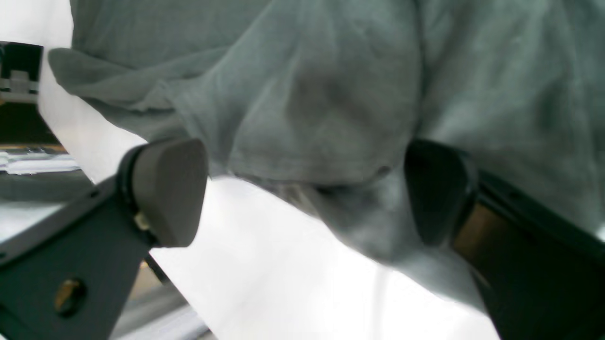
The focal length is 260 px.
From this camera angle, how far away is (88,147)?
0.420 meters

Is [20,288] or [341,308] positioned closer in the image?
[20,288]

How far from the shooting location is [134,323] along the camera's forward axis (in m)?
0.296

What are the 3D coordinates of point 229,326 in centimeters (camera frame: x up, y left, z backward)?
(-14.8, 7.0, -24.6)

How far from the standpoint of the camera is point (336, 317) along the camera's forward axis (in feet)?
0.586

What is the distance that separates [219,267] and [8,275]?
223 mm

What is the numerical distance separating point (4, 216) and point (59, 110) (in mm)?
516

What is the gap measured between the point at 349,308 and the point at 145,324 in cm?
26.5

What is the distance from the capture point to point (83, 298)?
54 mm

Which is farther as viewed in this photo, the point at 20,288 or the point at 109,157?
the point at 109,157

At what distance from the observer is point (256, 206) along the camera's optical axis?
0.700ft

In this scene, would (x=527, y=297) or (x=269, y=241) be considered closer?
(x=527, y=297)

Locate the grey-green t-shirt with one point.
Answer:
(321, 104)

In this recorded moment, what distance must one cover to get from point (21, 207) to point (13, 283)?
1.071 metres

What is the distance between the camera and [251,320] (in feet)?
0.747

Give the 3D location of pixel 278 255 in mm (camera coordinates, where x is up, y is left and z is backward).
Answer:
(-67, 20, -205)

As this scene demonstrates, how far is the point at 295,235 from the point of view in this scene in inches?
7.62

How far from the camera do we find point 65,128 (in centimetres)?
47.9
